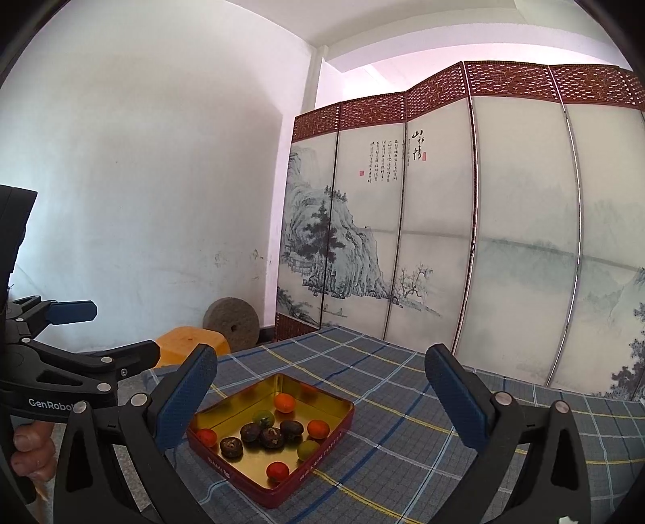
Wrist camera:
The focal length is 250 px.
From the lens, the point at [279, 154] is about 189.9 cm away.
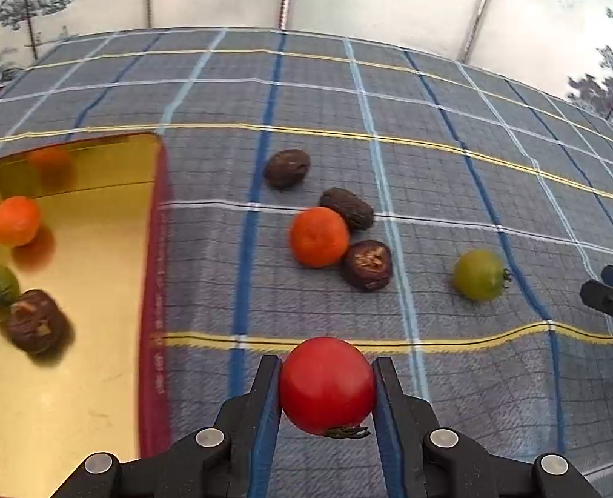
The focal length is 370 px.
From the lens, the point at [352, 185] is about 30.5 cm away.
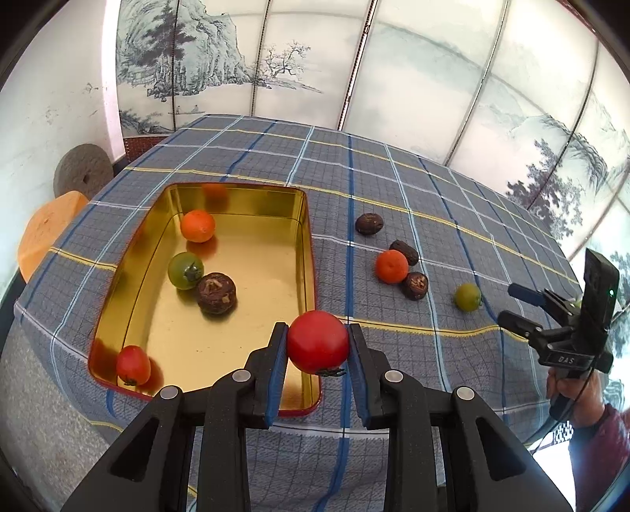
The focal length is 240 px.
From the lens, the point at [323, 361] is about 10.2 cm away.
